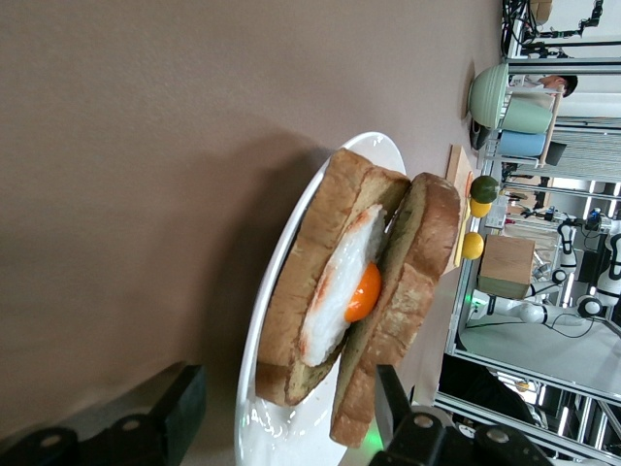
camera-to-surface at [180, 423] distance	5.0 inches
nearer to lens (the surface at [477, 192] / the surface at [351, 167])	the surface at [351, 167]
the surface at [351, 28] depth value	9.2 inches
range to the surface at [393, 426]	4.6 inches
less depth (the surface at [204, 190] vs the surface at [116, 244])	the surface at [116, 244]
measured distance the surface at [180, 423] to the surface at [204, 190]	3.3 inches
d(the surface at [351, 167], the surface at [351, 28])	5.1 inches
